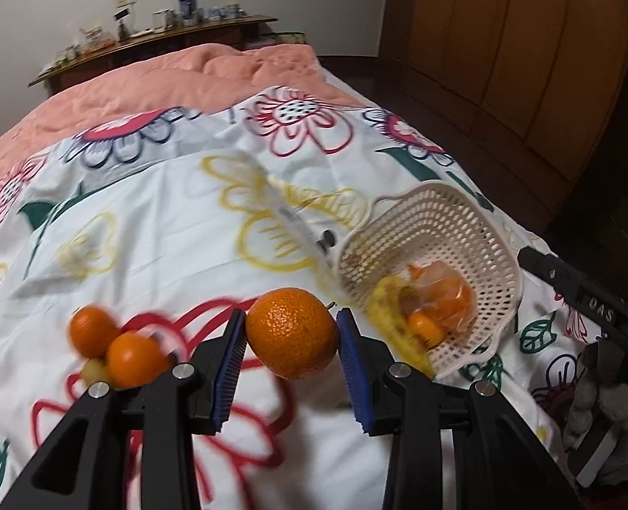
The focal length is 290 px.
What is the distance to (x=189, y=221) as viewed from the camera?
0.211 metres

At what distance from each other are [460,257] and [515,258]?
0.076 m

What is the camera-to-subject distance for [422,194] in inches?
11.25

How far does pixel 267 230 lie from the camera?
0.216 meters

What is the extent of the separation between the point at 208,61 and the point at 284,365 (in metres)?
1.013

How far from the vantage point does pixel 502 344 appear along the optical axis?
26.0 centimetres

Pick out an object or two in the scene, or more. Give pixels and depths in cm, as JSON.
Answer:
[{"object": "white floral bedcover", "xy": [180, 227], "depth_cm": 20.8}, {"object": "banana", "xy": [394, 322], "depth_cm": 23.8}, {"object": "white plastic basket", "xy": [434, 236], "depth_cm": 32.3}, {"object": "small green fruit", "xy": [96, 371], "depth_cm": 12.9}, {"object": "pink quilt", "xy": [180, 76], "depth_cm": 54.7}, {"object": "wooden shelf", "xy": [151, 39], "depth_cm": 136.7}]

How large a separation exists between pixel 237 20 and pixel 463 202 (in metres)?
2.471

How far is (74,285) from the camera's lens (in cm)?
17.2

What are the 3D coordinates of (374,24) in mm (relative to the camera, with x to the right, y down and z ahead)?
(757, -2580, 2460)

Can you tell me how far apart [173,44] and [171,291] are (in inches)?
90.80

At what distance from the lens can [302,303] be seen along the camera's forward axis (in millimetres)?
107

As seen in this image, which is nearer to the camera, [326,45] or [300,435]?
[300,435]

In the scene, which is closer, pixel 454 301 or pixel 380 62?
pixel 454 301

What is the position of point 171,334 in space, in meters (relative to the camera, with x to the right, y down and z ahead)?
(-0.091, 0.053, 0.167)

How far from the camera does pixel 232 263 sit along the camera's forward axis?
0.191m

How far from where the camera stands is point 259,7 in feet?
6.201
